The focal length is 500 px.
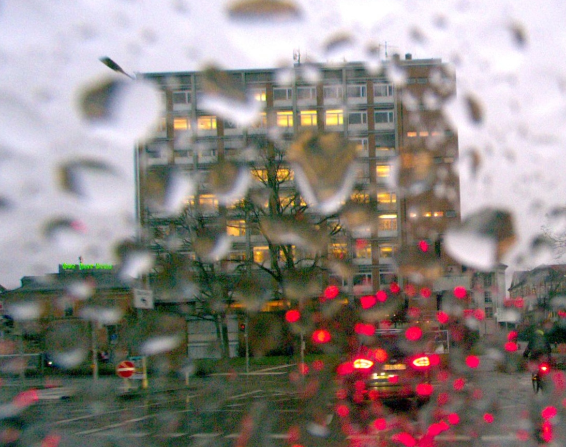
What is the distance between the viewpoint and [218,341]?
46865 millimetres

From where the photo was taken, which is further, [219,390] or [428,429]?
[219,390]

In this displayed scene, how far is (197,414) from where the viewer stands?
18926mm

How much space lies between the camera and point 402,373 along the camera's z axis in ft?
32.4

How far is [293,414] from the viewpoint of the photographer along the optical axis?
33.6ft

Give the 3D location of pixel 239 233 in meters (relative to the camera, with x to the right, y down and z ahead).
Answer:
(-5.11, 1.52, 72.46)

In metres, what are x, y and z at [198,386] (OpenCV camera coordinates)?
(-3.30, 6.48, 21.16)

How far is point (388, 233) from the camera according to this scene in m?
67.4

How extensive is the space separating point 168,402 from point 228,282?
21.1 metres

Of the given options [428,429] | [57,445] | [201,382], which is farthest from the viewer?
[201,382]

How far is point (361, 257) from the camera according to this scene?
67854 mm

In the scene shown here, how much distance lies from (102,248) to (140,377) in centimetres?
501

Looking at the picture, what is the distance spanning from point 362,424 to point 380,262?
58234 millimetres

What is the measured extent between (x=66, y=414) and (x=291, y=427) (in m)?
12.5

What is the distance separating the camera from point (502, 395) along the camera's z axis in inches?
432

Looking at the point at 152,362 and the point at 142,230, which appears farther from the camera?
the point at 142,230

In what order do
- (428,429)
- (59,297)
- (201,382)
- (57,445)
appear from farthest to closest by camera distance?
(59,297)
(201,382)
(57,445)
(428,429)

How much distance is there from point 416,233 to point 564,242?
19.5m

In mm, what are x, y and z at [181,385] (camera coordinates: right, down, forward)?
(-3940, 6390, 21112)

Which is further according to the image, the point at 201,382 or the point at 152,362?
the point at 201,382

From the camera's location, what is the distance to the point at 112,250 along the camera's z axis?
70.5 ft

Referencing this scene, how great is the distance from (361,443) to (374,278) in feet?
190

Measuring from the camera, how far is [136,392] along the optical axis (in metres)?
19.0
